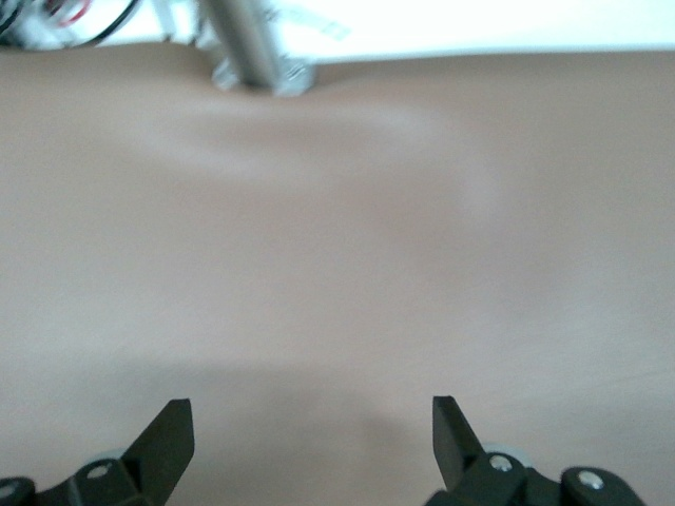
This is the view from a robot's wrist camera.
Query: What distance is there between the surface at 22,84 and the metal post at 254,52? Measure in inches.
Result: 9.2 in
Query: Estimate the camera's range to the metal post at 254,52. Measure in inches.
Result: 12.0 in
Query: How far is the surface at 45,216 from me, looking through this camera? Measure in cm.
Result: 32.9 cm
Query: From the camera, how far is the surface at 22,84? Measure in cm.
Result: 37.0 cm
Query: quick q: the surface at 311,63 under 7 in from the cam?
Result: no
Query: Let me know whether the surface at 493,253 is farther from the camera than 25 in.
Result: no
